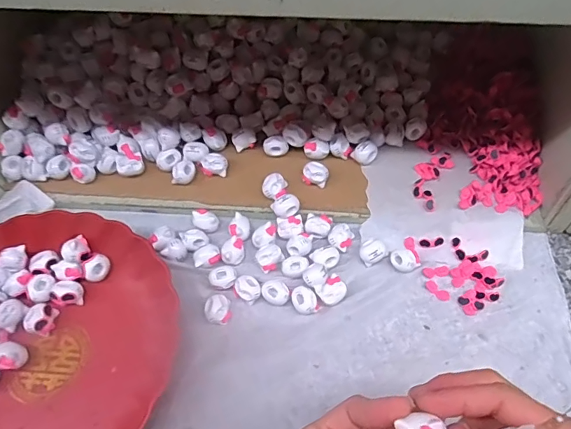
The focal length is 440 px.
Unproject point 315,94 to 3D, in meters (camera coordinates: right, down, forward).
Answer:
(0.034, -0.127, 0.477)

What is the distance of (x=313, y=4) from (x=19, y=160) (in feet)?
1.240

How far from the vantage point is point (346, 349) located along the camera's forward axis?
0.379m

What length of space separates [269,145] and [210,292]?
0.162m

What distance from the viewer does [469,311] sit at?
0.384 meters

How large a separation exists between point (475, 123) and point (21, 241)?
457mm

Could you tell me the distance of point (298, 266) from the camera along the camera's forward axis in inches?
16.20

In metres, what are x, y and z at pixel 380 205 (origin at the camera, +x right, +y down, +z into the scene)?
(0.096, -0.009, 0.438)

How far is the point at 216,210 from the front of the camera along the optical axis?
0.462 m

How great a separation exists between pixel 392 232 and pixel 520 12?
23.3 cm

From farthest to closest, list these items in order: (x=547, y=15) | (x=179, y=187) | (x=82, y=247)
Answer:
1. (x=179, y=187)
2. (x=82, y=247)
3. (x=547, y=15)

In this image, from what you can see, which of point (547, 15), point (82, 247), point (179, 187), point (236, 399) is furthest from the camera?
point (179, 187)

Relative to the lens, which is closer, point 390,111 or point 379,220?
point 379,220

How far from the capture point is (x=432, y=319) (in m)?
0.387

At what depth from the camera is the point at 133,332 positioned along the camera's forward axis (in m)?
0.405

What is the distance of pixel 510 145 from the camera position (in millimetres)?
433

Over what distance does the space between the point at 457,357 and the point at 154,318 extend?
26.8cm

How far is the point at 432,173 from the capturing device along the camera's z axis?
445 millimetres

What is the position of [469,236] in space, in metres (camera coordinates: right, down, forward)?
(0.182, 0.021, 0.420)

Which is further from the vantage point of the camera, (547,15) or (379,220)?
(379,220)

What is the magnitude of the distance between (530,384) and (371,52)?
38.2 cm

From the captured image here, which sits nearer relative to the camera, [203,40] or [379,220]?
[379,220]

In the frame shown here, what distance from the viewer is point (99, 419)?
0.373 m
